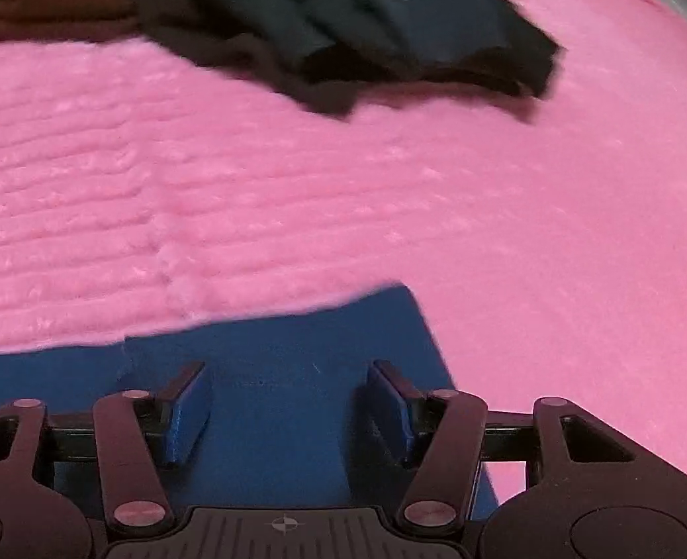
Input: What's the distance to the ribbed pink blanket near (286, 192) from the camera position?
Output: 0.243 m.
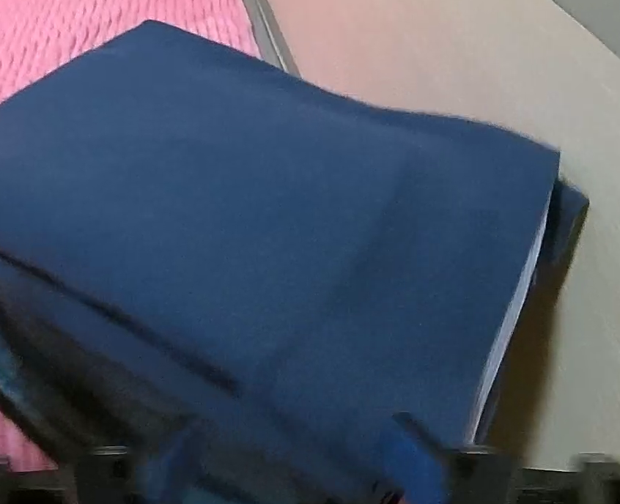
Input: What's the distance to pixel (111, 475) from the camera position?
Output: 0.081 m.
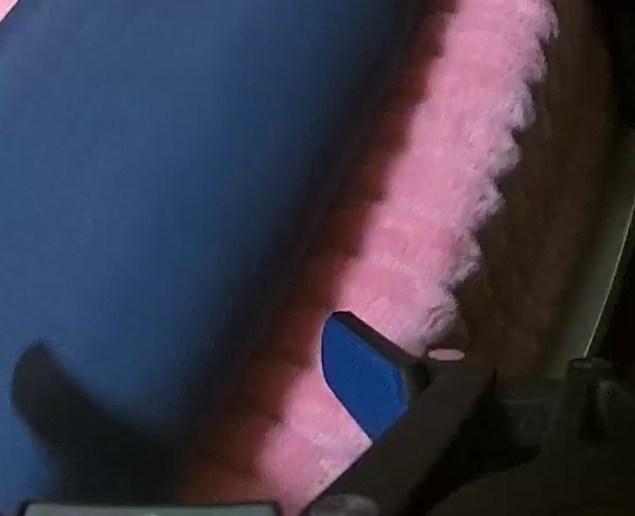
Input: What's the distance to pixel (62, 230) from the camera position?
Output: 0.194 m.
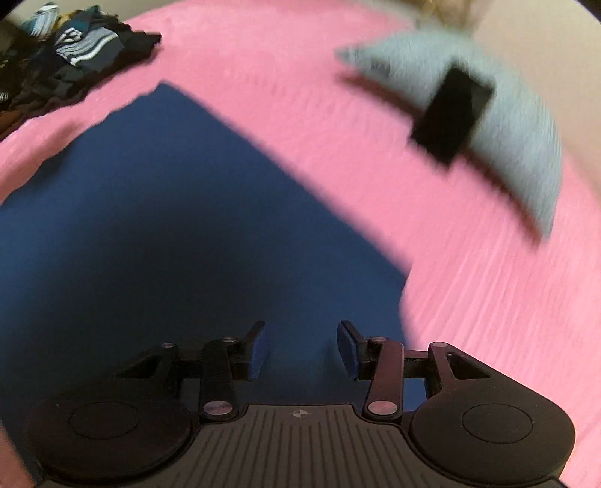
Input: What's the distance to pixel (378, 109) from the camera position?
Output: 0.465 m.
